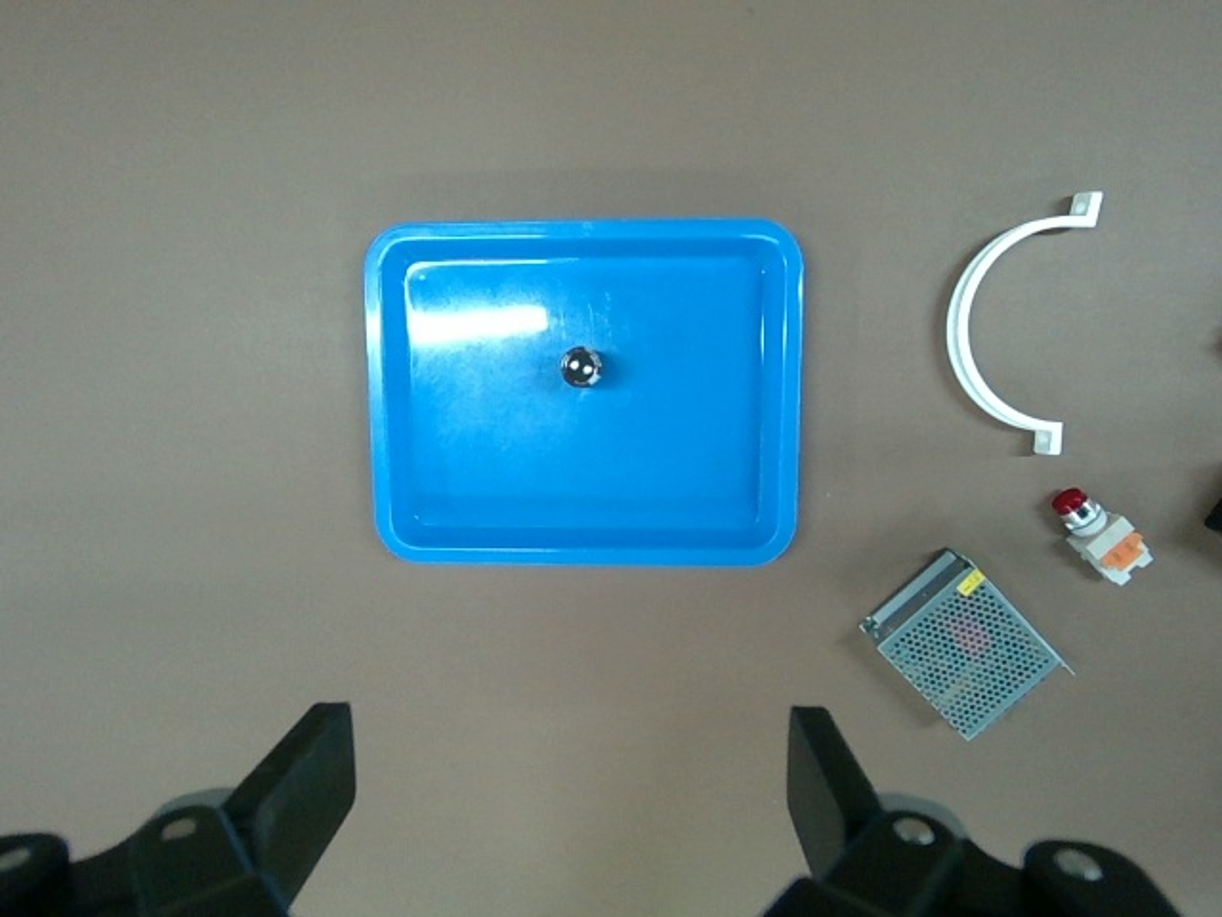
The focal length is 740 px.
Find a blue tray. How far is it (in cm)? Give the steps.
Location: (510, 459)
Opposite edges: (369, 391), (799, 391)
Span in the image = 799 − 369 = 430 px
Actual span ≈ 33.6 cm
Distance from the camera = focal length × actual span ÷ span in the image = 740 × 33.6 ÷ 430 = 57.8 cm
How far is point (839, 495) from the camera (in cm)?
60.3
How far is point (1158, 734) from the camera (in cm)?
61.9
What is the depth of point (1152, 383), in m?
0.581
